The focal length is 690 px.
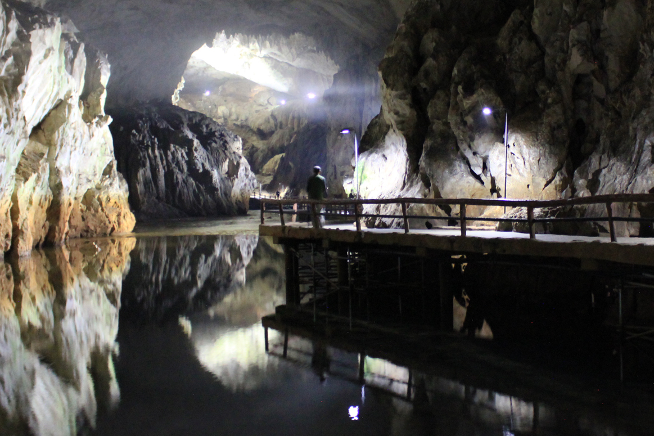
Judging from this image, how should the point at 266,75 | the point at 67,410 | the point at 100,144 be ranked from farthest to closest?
the point at 266,75
the point at 100,144
the point at 67,410

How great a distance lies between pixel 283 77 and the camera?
40708 millimetres

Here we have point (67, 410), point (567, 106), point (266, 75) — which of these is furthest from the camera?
point (266, 75)

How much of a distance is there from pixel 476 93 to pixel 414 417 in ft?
39.5

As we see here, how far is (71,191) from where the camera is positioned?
81.6 feet

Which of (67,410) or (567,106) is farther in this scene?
(567,106)

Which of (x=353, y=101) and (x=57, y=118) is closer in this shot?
(x=57, y=118)

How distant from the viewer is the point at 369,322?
38.3ft

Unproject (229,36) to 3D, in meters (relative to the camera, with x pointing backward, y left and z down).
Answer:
(-31.02, 4.36, -8.15)

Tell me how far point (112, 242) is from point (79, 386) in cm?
1838

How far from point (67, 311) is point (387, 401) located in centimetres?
761

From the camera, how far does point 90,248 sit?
927 inches

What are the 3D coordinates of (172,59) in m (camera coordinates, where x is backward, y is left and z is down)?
(-34.76, 7.66, -7.94)

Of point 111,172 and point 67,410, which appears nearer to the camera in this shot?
point 67,410

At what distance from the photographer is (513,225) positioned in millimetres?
14487

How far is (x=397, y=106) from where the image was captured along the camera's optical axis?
66.9ft

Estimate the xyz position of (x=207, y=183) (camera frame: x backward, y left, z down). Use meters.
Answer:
(-39.18, 6.69, -1.98)

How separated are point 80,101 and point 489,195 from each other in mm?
14735

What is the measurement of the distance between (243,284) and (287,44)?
17629mm

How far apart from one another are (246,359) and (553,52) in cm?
1059

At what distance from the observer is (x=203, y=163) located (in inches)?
1529

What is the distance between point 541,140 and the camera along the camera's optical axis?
51.5ft

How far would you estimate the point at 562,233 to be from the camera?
12352 millimetres
